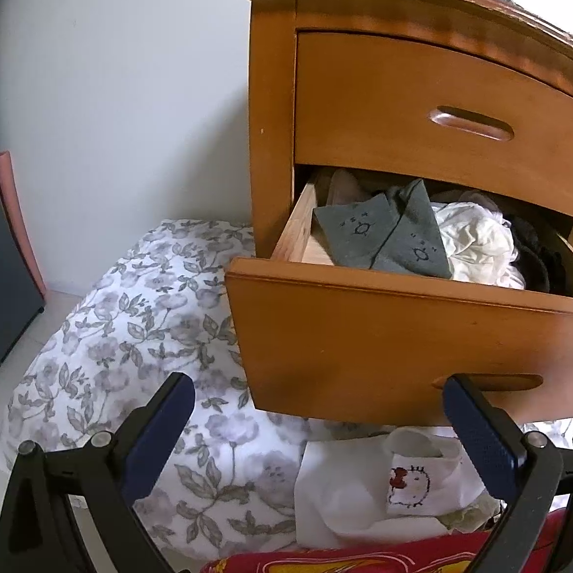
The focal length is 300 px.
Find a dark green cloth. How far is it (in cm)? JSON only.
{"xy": [390, 233], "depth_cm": 32.1}
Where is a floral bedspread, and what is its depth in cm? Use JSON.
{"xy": [155, 317], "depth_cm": 48.7}
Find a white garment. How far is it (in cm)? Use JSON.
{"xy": [474, 233], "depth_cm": 29.5}
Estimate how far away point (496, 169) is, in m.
0.273
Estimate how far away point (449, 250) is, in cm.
31.4
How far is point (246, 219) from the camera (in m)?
0.786
